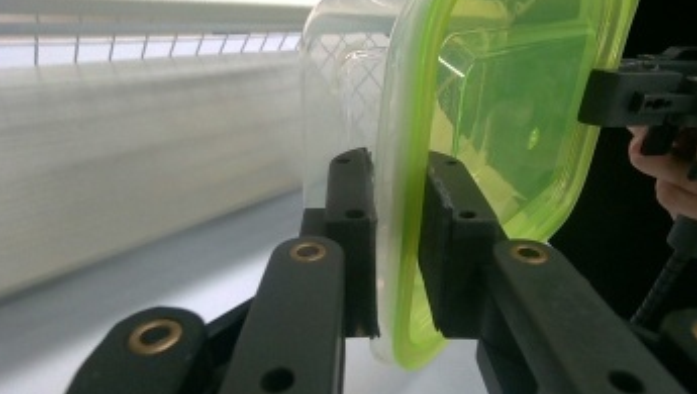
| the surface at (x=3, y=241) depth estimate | 9.9 inches. |
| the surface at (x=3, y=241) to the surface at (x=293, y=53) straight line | 13.1 inches. |
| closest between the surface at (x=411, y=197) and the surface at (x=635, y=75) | The surface at (x=411, y=197). |
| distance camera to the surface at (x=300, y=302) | 2.4 inches. |
